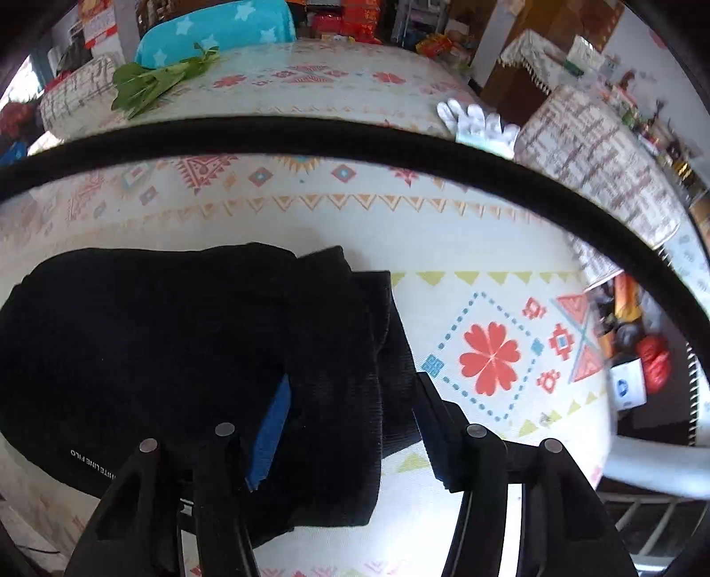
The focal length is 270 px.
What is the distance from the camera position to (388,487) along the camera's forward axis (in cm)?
14.0

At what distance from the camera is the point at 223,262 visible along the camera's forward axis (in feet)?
0.482

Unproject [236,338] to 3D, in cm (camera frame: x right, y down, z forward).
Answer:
(-5.9, 1.7, 13.2)

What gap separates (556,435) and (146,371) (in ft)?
0.990

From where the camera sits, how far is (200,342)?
0.132m

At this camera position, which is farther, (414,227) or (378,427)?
(414,227)

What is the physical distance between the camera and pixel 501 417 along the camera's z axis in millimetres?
162

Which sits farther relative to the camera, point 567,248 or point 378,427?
point 567,248

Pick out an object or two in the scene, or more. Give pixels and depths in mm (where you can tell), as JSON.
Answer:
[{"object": "black cable", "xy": [355, 137]}, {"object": "pants", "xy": [177, 337], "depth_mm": 133}]

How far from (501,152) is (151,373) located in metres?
0.392

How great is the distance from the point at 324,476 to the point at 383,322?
0.082 m

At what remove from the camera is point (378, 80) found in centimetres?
31.9

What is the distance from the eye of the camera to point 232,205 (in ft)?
0.656

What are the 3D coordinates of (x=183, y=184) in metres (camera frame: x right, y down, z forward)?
(-0.159, -0.116, 0.205)

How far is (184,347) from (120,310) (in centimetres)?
6.8

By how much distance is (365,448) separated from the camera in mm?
109

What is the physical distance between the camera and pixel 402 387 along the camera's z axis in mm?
132
